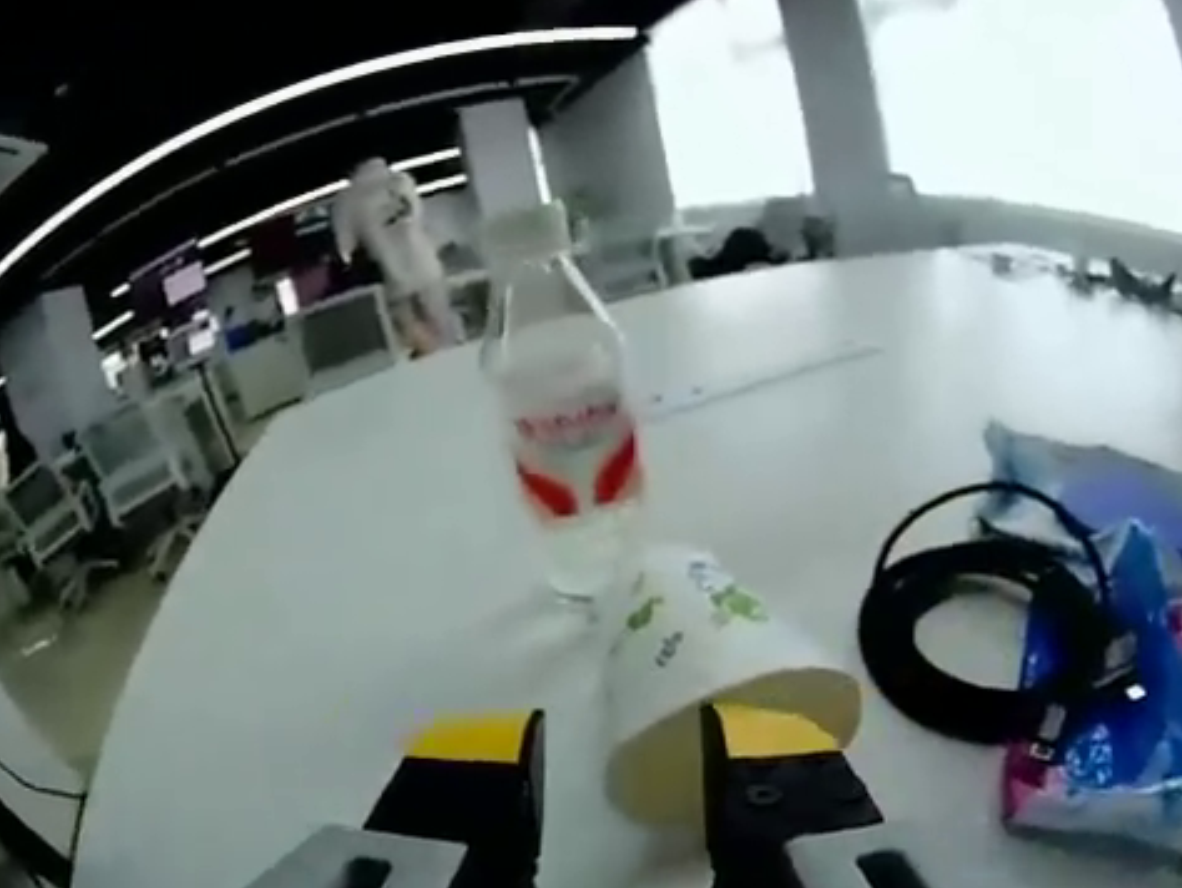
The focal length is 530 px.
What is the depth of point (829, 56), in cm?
205.1
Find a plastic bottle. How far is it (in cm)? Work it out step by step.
Position in the image: (549, 345)
Endpoints: (505, 418), (624, 381)
Apparent size = √((624 − 505)² + (418 − 381)²) = 125 px
Physical size ≈ 4.5 cm
Depth = focal length × physical size ÷ apparent size = 530 × 4.5 ÷ 125 = 19.1 cm
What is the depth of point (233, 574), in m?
0.340
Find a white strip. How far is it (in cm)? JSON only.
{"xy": [385, 63], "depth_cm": 261.6}
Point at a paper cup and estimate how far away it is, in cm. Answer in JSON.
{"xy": [689, 642], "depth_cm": 13.7}
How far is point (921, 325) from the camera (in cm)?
56.1
